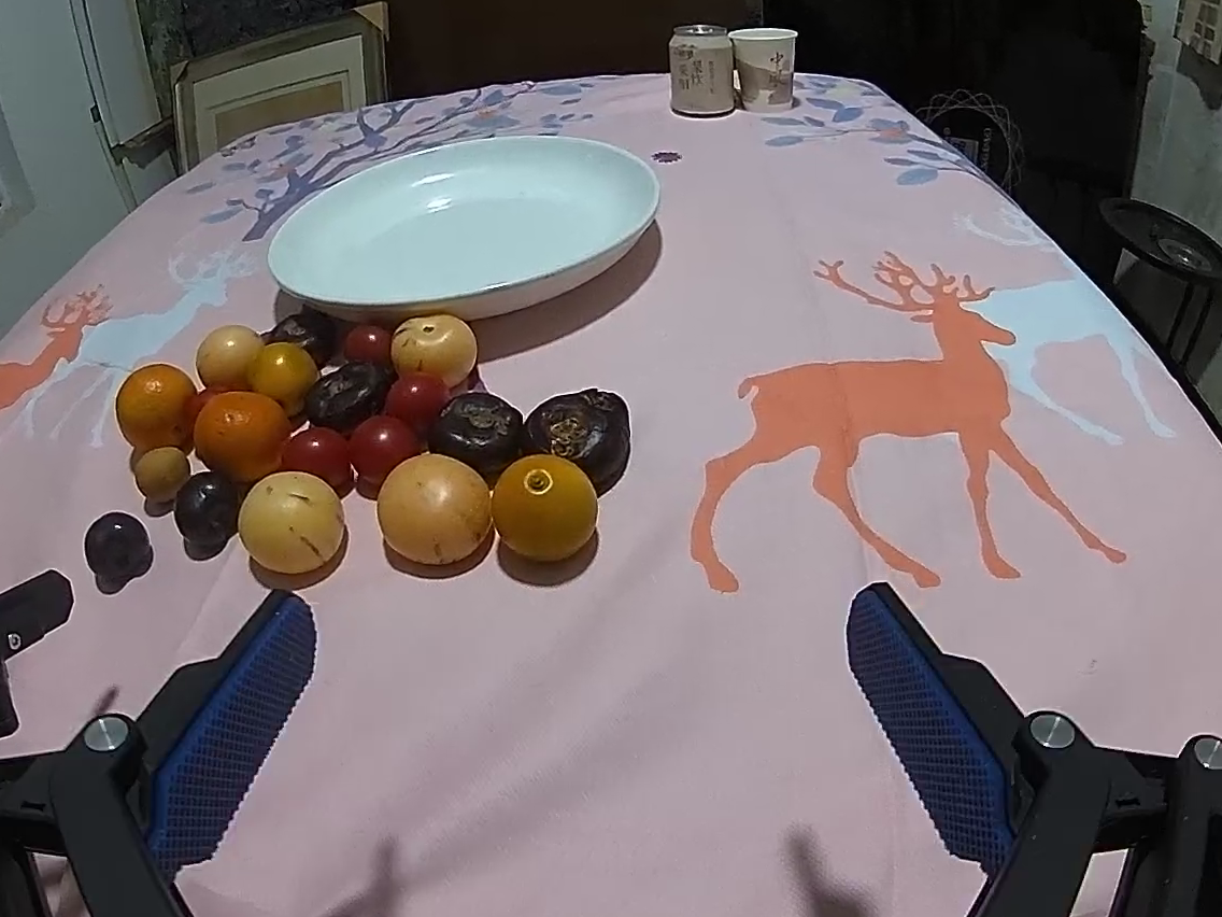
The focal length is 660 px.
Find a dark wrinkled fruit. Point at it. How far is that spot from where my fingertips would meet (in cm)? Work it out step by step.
Where the fingertips would meet: pixel (591, 589), depth ≈ 12.9 cm
Dark wrinkled fruit: pixel (583, 427), depth ≈ 26.0 cm
Ahead = object depth - fingertip depth = 26.0 - 12.9 = 13.1 cm
Right of the fingertips ≈ -0.2 cm
Down from the fingertips ≈ -2.8 cm
Total distance = √(ahead² + right² + down²) = √(13.1² + (-0.2)² + (-2.8)²) = 13.4 cm
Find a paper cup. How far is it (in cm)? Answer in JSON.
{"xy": [763, 48], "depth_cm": 57.5}
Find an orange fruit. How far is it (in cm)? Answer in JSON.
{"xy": [243, 427], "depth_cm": 26.1}
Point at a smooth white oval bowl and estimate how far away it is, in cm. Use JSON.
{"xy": [475, 228], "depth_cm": 44.1}
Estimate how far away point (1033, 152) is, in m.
1.223
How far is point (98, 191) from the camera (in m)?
1.277
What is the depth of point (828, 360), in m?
0.309
